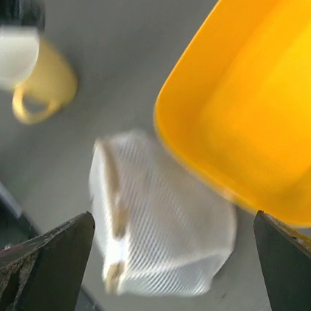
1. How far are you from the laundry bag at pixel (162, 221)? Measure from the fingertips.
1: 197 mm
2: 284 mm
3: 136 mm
3
